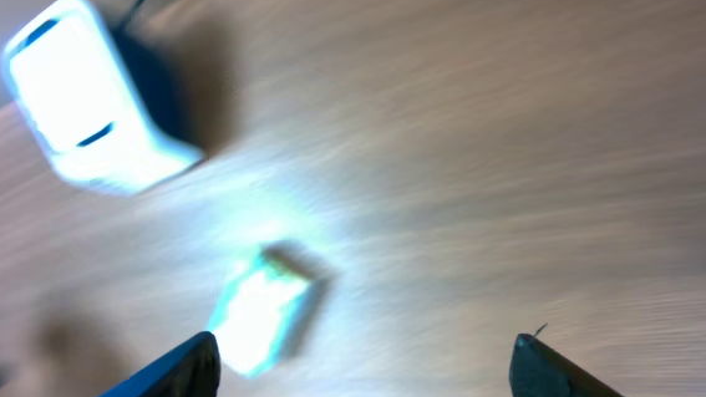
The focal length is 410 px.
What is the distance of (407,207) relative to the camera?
264mm

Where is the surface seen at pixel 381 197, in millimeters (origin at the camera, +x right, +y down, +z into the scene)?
(20, -1, 272)

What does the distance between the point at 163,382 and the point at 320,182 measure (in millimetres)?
227

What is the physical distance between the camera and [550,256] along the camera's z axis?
8.93 inches

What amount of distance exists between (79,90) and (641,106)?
365 millimetres

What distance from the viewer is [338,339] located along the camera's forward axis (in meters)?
0.282

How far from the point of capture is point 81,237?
15.93 inches

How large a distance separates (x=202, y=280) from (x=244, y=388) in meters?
0.093

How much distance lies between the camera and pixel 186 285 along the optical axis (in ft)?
1.127

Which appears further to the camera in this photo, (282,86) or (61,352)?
(61,352)

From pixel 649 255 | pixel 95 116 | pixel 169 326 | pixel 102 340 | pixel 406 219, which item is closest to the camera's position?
pixel 649 255

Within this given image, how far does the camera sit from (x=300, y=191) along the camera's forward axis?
299mm

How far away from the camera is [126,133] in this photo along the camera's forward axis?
294mm

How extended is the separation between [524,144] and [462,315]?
110 millimetres

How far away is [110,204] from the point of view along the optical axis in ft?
1.274

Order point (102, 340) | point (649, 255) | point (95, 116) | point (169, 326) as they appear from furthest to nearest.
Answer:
point (102, 340) → point (169, 326) → point (95, 116) → point (649, 255)

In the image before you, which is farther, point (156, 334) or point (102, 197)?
point (102, 197)

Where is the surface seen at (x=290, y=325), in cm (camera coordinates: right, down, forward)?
(-4.6, 9.4, 29.8)

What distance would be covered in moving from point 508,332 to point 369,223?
11.0 cm

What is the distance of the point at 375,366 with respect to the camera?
0.269 metres

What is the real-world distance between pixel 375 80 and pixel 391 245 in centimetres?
11.3

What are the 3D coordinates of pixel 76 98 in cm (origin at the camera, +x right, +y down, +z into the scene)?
(-20.2, -7.3, 30.0)

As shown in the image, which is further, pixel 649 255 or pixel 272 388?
pixel 272 388
